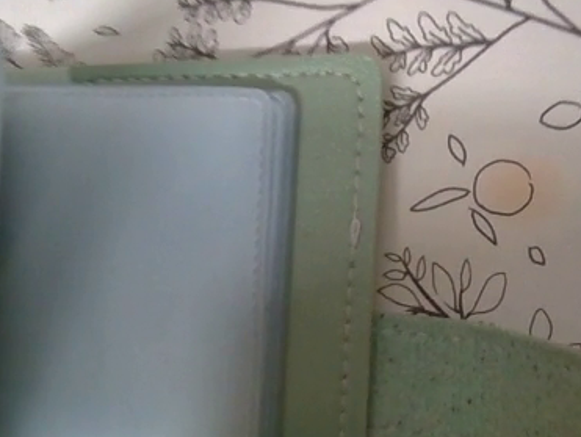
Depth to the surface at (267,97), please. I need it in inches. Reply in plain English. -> The camera depth at the surface at (267,97) is 4.0 inches.
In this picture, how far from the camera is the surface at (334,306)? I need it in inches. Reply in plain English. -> The camera sees the surface at (334,306) at a depth of 3.9 inches.
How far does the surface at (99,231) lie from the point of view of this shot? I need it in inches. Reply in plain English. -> Seen from the camera, the surface at (99,231) lies at a depth of 4.2 inches.
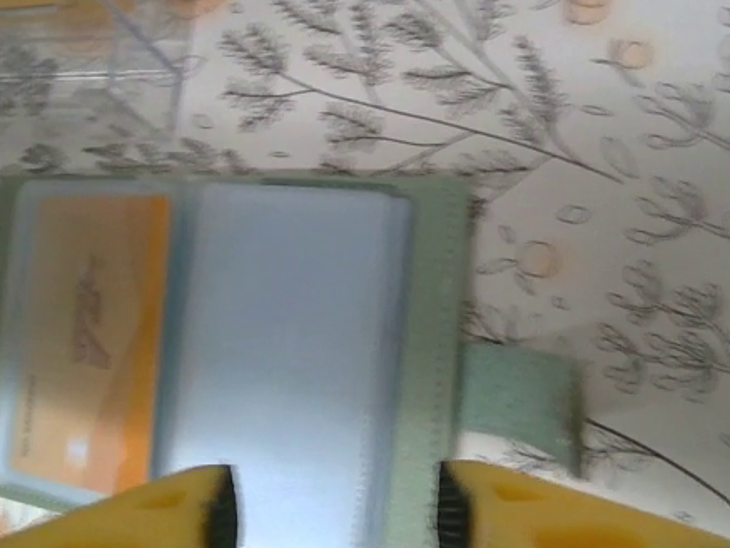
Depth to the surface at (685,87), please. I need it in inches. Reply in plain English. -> The camera depth at the surface at (685,87) is 6.1 inches.
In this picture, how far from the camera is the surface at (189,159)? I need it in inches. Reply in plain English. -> The camera sees the surface at (189,159) at a depth of 7.7 inches.
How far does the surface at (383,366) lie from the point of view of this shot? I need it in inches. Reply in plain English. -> Seen from the camera, the surface at (383,366) lies at a depth of 6.5 inches.
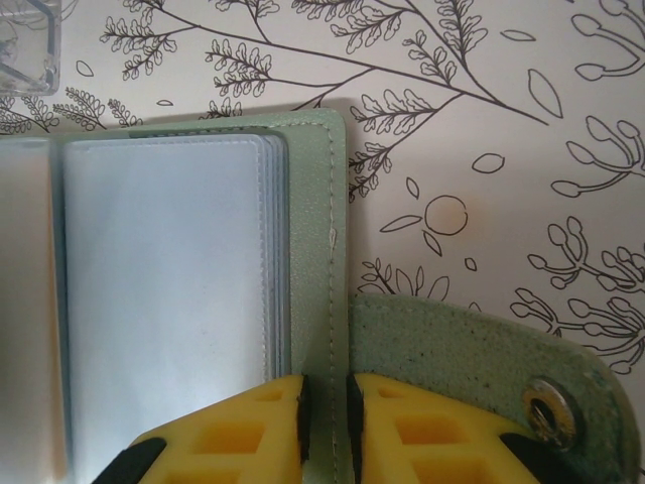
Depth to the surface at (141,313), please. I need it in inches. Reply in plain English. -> The camera depth at the surface at (141,313) is 3.8 inches.
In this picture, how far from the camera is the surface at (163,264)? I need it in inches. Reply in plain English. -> The camera sees the surface at (163,264) at a depth of 3.7 inches.
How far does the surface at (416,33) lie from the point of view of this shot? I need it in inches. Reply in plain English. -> Seen from the camera, the surface at (416,33) lies at a depth of 3.4 inches.
